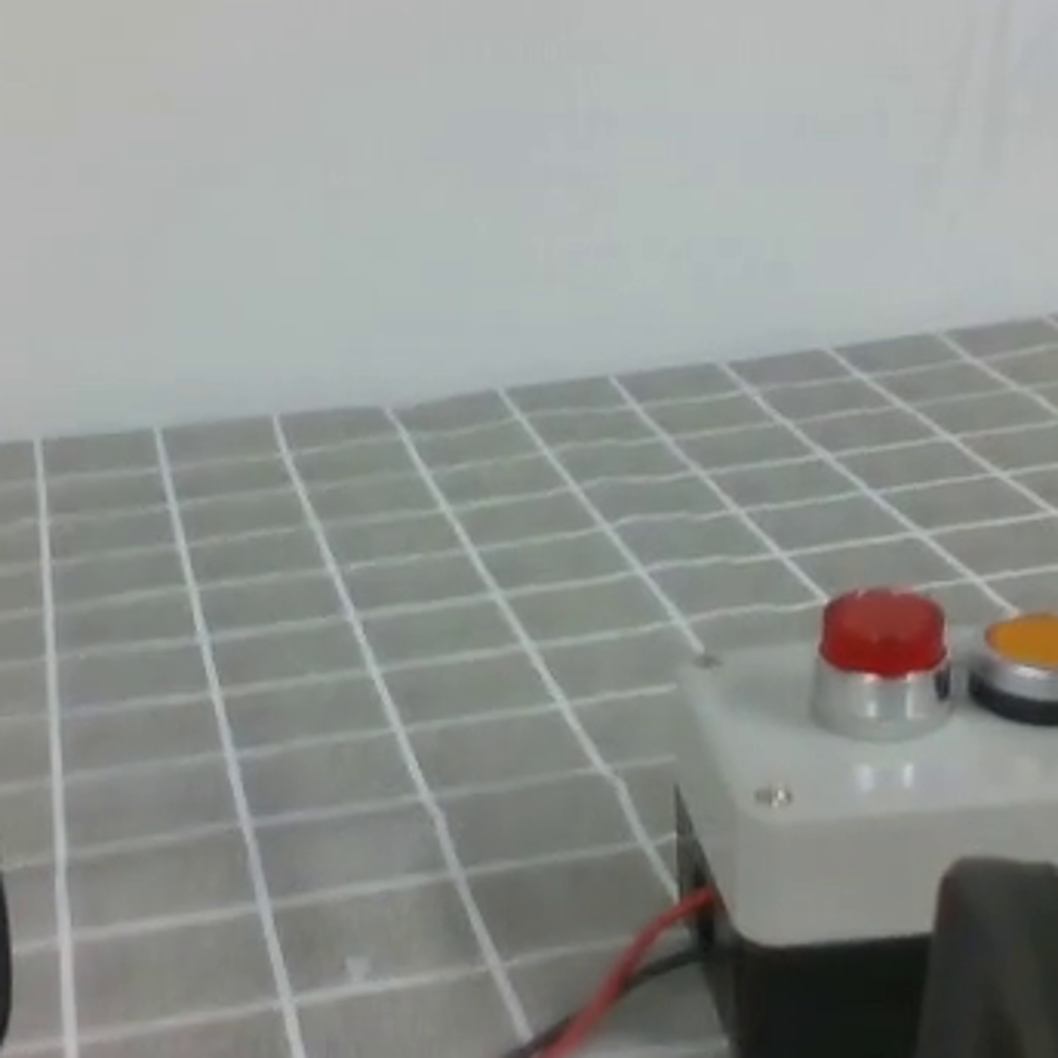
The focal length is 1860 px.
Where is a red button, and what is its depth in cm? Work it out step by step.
Position in the image: (887, 635)
Endpoints: (822, 633), (945, 633)
Span in the image = 945 - 822 = 123 px
Actual span ~ 2.4 cm
Depth = focal length * actual span / span in the image = 1860 * 2.4 / 123 = 36.3 cm
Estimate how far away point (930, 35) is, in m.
0.791
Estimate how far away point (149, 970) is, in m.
0.441
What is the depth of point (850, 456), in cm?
70.0
